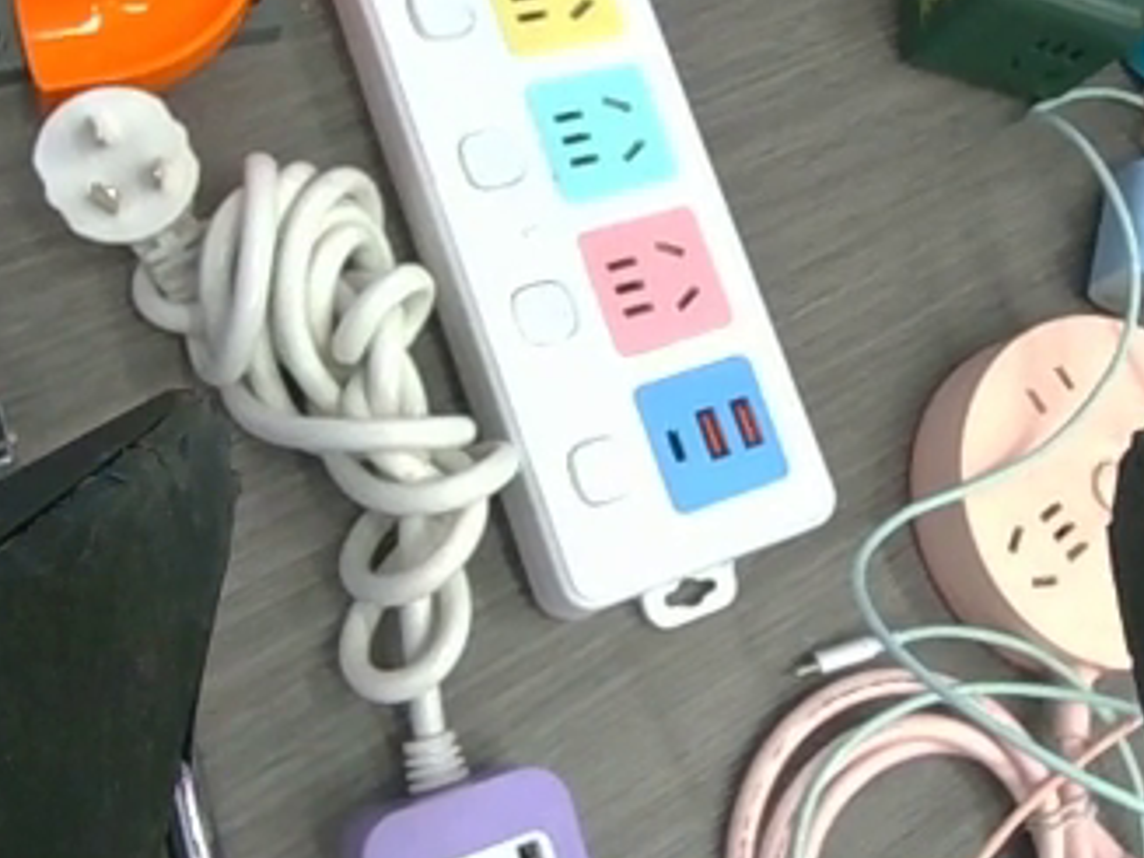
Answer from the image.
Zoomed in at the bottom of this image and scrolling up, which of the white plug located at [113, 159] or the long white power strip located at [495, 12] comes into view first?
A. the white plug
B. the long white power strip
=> A
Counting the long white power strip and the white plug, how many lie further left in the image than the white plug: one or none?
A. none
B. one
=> A
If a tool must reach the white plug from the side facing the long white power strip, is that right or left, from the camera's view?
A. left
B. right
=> B
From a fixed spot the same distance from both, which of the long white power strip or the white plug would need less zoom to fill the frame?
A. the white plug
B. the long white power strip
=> B
